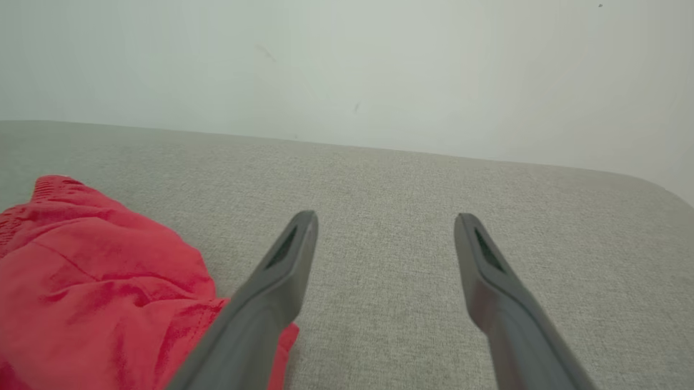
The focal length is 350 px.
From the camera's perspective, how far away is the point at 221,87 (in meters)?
0.67

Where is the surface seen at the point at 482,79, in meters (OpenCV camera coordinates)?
(0.227, -0.194, 0.560)

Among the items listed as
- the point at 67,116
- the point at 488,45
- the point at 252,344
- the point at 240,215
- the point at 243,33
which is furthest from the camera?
the point at 67,116

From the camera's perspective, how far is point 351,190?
1.107 feet

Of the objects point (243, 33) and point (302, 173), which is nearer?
point (302, 173)

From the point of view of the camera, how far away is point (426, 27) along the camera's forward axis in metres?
0.54

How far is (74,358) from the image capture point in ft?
0.54

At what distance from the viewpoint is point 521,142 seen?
60.1 cm

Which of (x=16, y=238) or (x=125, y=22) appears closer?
(x=16, y=238)

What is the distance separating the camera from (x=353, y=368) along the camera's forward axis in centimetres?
19.2

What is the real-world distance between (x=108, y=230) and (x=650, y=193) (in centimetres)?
51.9

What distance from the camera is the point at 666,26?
1.508ft

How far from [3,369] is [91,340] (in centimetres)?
3.5

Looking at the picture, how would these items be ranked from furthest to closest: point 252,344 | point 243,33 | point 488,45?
point 243,33 → point 488,45 → point 252,344

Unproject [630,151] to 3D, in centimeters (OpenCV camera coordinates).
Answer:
(50.4, -7.6, 56.6)

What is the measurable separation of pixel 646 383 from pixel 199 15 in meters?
0.72

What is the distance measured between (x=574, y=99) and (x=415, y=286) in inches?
19.94

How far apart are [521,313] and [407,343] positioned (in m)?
0.15

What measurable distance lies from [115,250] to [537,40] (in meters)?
0.59

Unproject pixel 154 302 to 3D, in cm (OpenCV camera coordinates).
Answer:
(-9.8, 5.4, 19.4)

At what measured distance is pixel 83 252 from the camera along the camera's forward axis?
20.9 centimetres

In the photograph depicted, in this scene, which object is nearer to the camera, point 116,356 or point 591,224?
point 116,356

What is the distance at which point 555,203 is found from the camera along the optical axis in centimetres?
33.2
